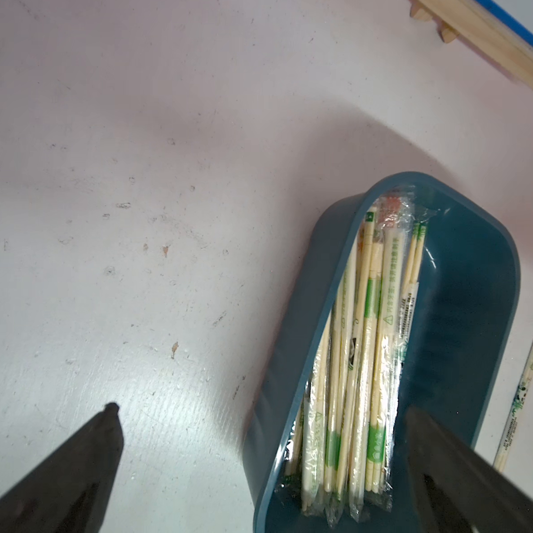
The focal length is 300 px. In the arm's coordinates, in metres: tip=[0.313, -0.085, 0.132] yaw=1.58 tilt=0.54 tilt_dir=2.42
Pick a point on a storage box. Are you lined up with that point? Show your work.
Storage box: pixel (481, 283)
Going straight down, the gripper lands at: (194, 327)
Error right in the picture: about 0.228 m
Error up in the picture: about 0.021 m
Picture right, in the arm's axes = (cos(yaw), sin(yaw)) = (cos(1.58), sin(1.58)) = (-0.009, 1.000)
Picture up, in the arm's axes = (-sin(yaw), cos(yaw)) = (-1.000, -0.009)
Move = error right * picture right + error up * picture up = 0.228 * (-0.009, 1.000) + 0.021 * (-1.000, -0.009) = (-0.023, 0.228) m
New position = tip + move = (0.313, -0.085) + (-0.023, 0.228) = (0.290, 0.143) m
Length of the move = sqrt((-0.023)^2 + 0.228^2) = 0.229 m
Lined up (within 0.02 m)? 0.229 >= 0.02, so no
